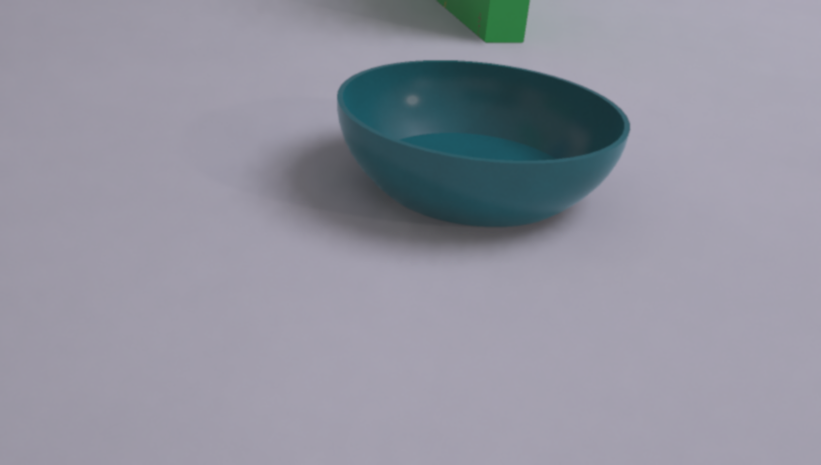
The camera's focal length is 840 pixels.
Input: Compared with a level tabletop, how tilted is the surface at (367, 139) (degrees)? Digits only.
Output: 85
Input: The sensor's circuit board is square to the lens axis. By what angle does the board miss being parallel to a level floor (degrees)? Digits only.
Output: 62
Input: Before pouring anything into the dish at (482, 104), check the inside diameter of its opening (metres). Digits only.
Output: 0.08
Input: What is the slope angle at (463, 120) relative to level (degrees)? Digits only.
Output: 52
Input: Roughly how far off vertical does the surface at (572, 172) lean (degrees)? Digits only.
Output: 8
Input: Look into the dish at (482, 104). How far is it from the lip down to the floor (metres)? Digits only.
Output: 0.02
